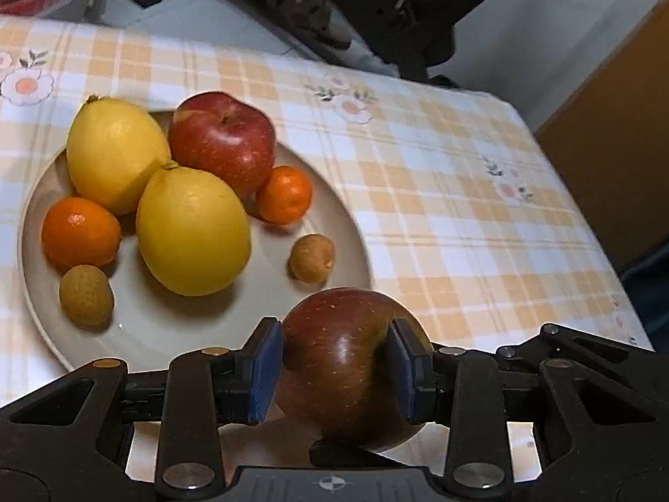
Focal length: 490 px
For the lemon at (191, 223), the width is 2 inches.
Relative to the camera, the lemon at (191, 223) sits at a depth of 9 inches.
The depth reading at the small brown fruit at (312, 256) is 11 inches.
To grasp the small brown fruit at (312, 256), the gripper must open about 1 inch.
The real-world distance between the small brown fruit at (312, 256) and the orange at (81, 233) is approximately 5 inches.
